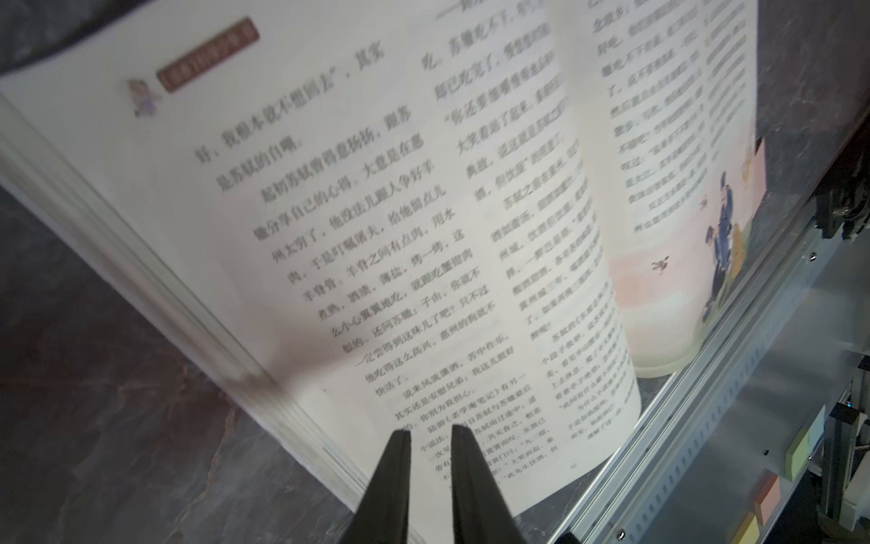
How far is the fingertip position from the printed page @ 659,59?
roughly 0.169 m

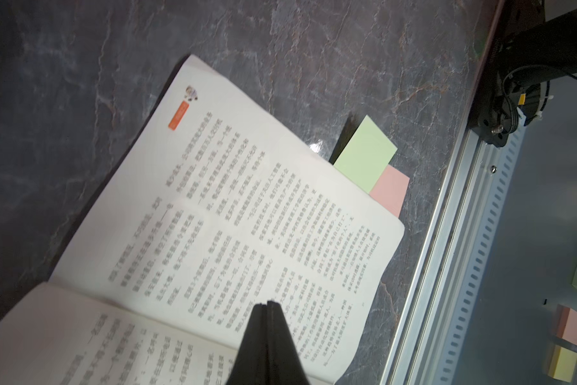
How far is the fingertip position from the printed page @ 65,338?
roughly 0.122 m

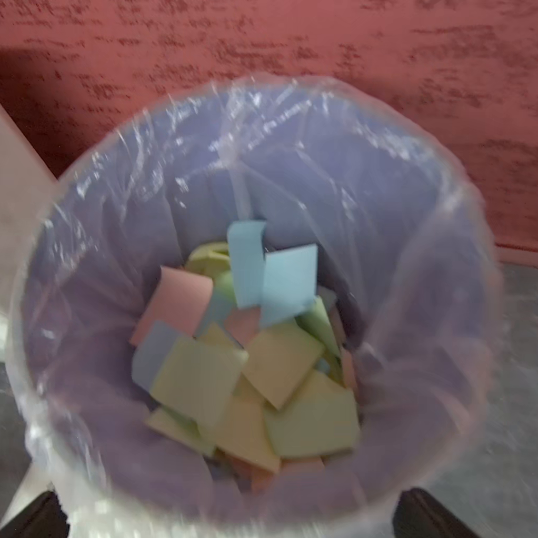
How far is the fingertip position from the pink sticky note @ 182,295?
roughly 0.224 m

